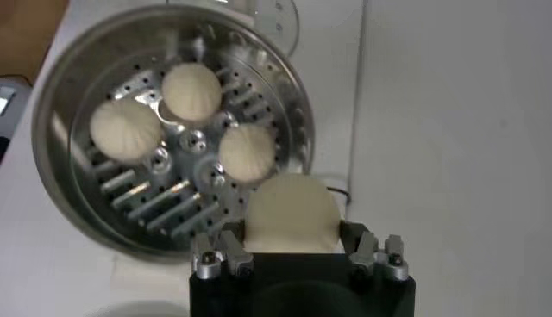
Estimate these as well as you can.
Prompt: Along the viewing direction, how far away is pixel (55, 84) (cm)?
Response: approx. 29.0 cm

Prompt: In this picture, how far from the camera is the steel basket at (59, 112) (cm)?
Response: approx. 30.6 cm

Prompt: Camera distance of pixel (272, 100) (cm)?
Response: approx. 42.2 cm

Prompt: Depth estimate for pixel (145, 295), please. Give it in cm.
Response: approx. 45.4 cm

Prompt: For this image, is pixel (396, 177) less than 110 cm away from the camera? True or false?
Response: true

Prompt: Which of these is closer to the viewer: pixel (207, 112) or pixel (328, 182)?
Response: pixel (207, 112)

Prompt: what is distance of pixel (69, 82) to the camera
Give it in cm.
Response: approx. 31.0 cm

